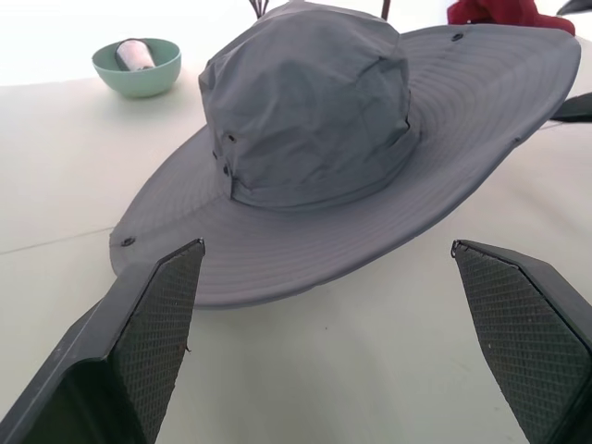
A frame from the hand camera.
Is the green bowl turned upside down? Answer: No, the green bowl is standing upright.
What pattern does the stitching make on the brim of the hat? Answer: Curved parallel lines
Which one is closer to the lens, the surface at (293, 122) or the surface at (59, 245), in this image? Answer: the surface at (293, 122)
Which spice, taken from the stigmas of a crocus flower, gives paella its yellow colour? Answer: Saffron
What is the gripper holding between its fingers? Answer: Nothing
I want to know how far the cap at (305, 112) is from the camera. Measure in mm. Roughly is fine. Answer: 218 millimeters
